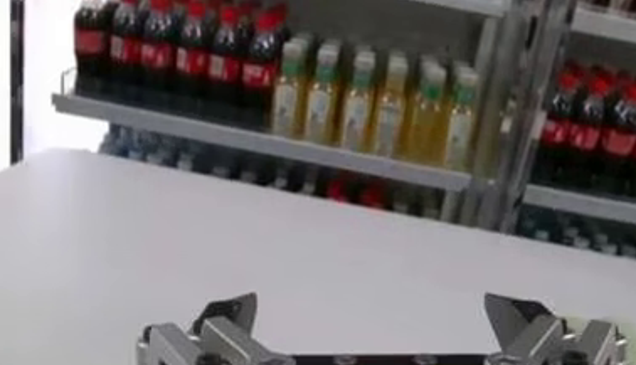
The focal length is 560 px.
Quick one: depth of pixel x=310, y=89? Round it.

Depth: 114 cm.

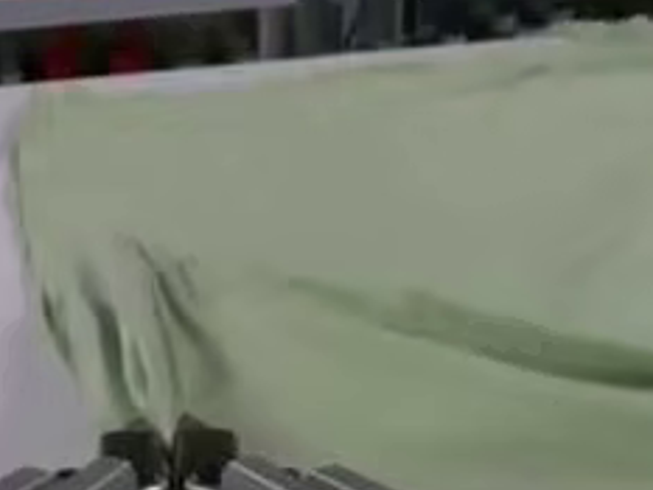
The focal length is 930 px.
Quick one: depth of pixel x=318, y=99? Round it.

Depth: 46 cm.

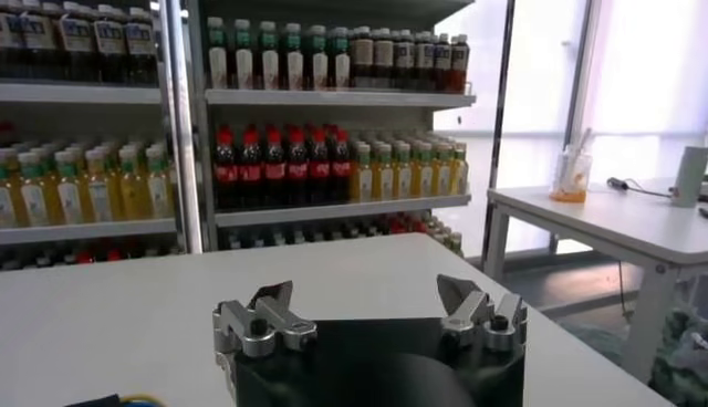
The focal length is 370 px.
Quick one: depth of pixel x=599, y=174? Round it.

Depth: 244 cm.

